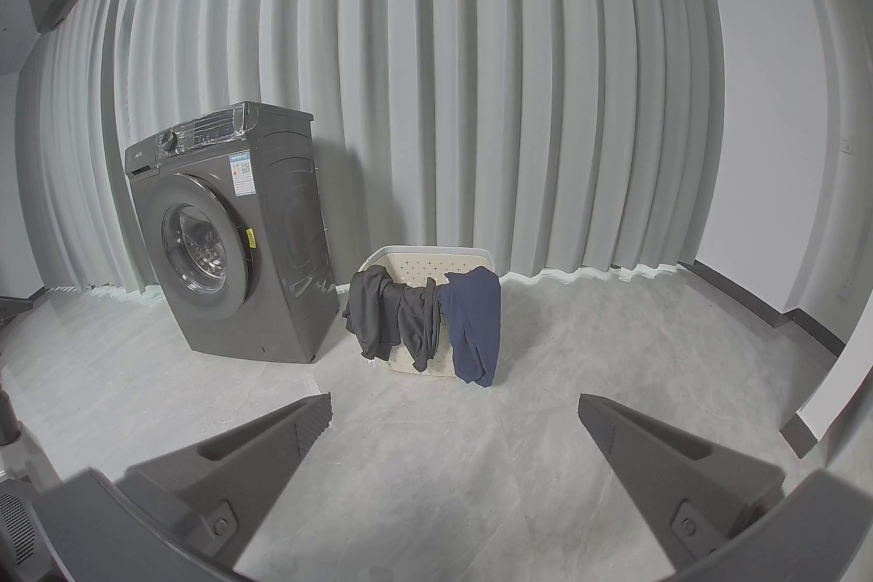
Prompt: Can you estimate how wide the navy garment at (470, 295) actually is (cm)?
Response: 13 cm

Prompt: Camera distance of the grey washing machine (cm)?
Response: 57 cm

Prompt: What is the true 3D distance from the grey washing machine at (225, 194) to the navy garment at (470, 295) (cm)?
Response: 70 cm

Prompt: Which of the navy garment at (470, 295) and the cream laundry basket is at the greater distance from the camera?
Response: the cream laundry basket

